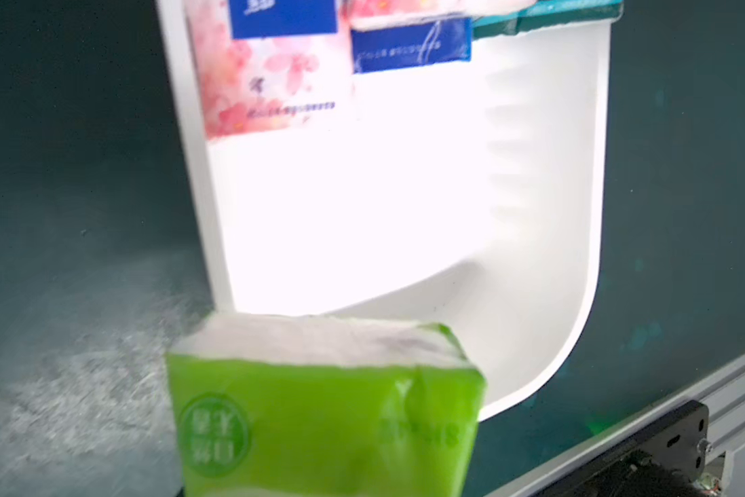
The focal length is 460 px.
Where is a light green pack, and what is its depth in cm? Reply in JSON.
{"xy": [326, 413], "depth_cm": 6.3}
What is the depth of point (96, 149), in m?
0.171
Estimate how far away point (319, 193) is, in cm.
20.7
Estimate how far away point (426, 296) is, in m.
0.243
